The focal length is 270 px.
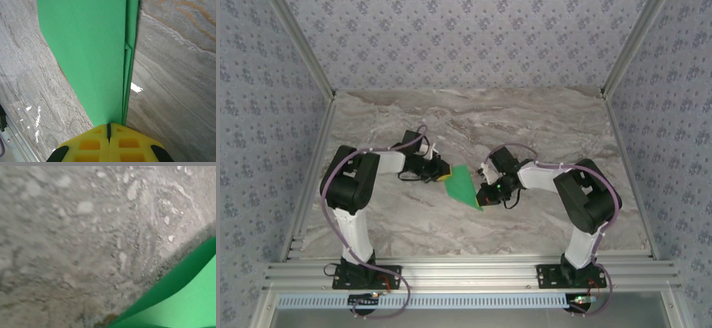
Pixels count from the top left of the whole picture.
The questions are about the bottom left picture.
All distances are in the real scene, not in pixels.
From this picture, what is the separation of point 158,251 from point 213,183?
0.124 ft

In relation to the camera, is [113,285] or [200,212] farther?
[200,212]

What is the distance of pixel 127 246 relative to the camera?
0.08 m

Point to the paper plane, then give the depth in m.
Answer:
(194, 306), 0.102 m

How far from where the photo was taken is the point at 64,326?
0.219 ft

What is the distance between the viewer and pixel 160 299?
0.292 feet

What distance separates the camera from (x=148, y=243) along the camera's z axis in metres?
0.08

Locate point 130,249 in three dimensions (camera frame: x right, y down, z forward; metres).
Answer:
(0.007, 0.001, 0.076)

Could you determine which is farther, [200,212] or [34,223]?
[200,212]

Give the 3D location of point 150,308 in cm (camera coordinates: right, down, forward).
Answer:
(1.4, 2.0, 8.6)

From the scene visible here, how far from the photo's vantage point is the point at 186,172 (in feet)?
0.28

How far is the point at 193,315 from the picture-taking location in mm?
103

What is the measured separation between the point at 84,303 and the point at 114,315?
0.01m

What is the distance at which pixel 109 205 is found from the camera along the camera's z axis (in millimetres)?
68

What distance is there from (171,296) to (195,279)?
14 mm

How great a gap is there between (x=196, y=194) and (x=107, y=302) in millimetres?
50

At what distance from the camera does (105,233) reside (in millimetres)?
69
